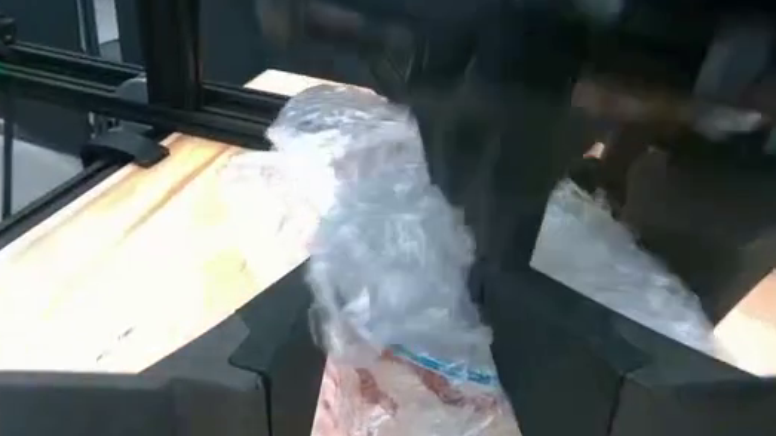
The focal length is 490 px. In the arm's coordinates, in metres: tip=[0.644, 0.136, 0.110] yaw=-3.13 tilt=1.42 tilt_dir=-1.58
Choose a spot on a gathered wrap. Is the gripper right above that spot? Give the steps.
Gathered wrap: at (395, 310)
Going straight down, the gripper lands at: (409, 271)
Error right in the picture: about -0.003 m
Error up in the picture: about -0.010 m
Picture right, in the arm's axes = (cos(yaw), sin(yaw)) = (cos(-3.13), sin(-3.13)) = (-1.000, -0.012)
Picture up, in the arm's axes = (-sin(yaw), cos(yaw)) = (0.012, -1.000)
Move = error right * picture right + error up * picture up = -0.003 * (-1.000, -0.012) + (-0.010) * (0.012, -1.000) = (0.003, 0.010) m
Goal = tip + move = (0.644, 0.136) + (0.003, 0.010) = (0.647, 0.146) m
Length of the move = sqrt(0.003^2 + 0.010^2) = 0.010 m
Lined up (within 0.02 m)? 0.010 < 0.02, so yes
